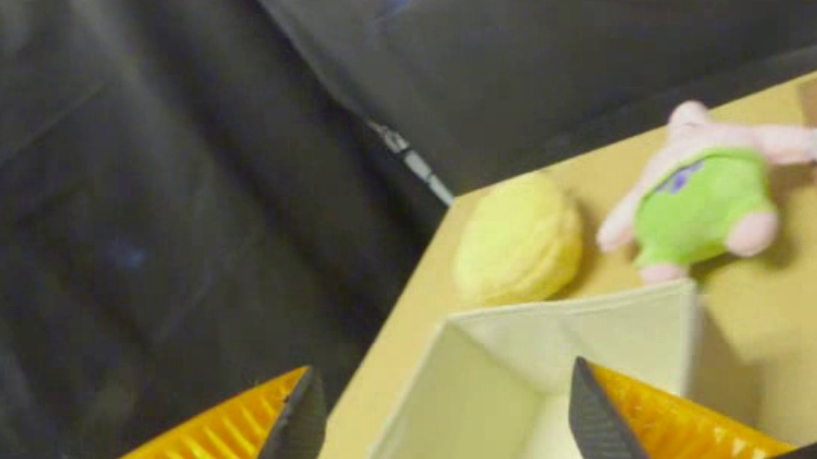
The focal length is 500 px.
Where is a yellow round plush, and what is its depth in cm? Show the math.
Pixel: (520, 246)
Opposite edges: (459, 246), (583, 230)
Apparent size = sqrt((583 - 459)^2 + (246 - 230)^2) = 125 px
Actual size: about 14.0 cm
Distance from the camera = focal length * actual size / apparent size = 500 * 14.0 / 125 = 56.0 cm
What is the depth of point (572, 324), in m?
0.293
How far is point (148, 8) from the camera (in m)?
0.860
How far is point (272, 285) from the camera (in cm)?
76.4
